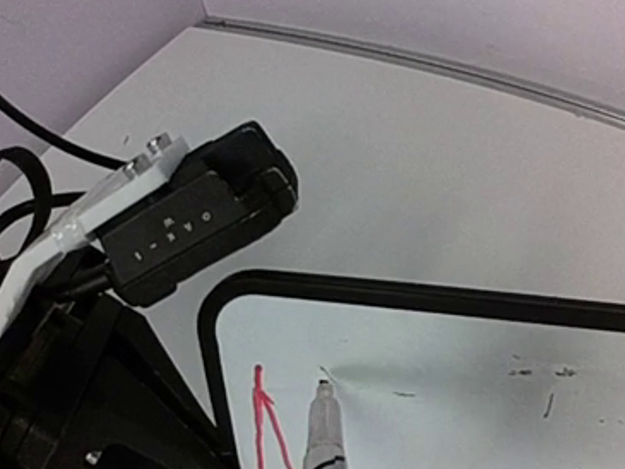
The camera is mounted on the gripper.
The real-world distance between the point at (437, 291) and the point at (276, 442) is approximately 7.3 cm.
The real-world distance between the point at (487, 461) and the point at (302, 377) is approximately 5.8 cm.
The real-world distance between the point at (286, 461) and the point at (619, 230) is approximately 33.4 cm.
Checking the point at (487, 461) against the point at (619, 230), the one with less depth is the point at (487, 461).
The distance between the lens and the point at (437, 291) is 14.3 cm.
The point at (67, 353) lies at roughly 15.7 cm from the camera.
